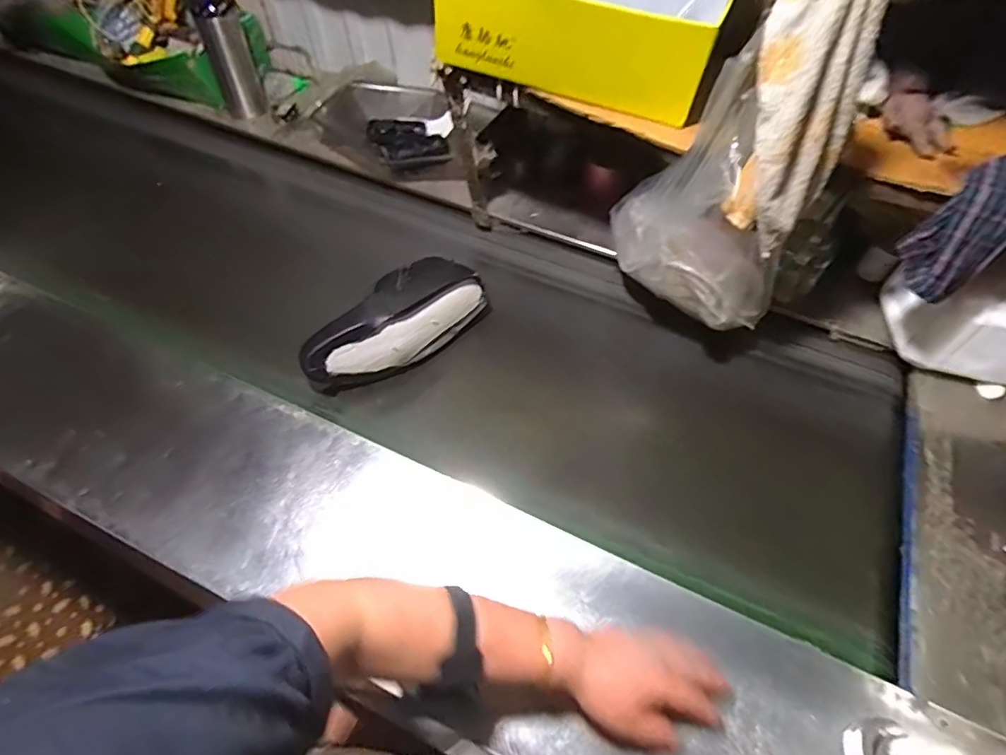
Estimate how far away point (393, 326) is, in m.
0.741
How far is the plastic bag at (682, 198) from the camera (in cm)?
67.6
